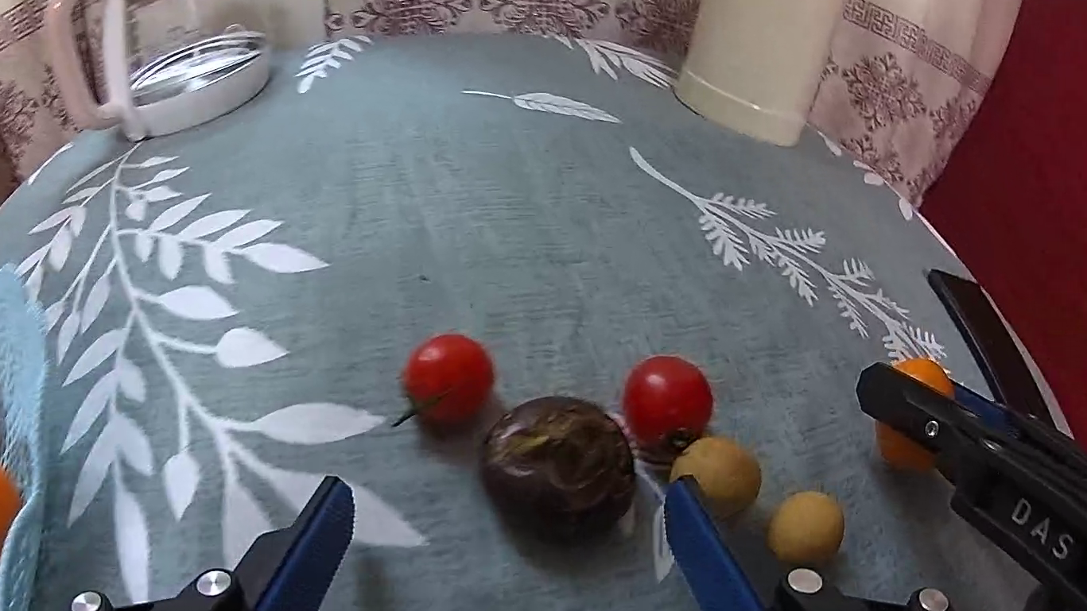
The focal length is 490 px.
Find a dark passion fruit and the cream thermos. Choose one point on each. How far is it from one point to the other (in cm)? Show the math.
Dark passion fruit: at (559, 468), depth ≈ 12.0 cm
Cream thermos: at (770, 11), depth ≈ 26.6 cm
Gap across the image ≈ 35.0 cm
Depth gap = 26.6 - 12.0 = 14.6 cm
Total distance = sqrt(gap across the image^2 + depth gap^2) = sqrt(35.0^2 + 14.6^2) = 37.9 cm
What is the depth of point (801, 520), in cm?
11.5
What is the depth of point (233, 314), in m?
0.171
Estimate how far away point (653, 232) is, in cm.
22.4
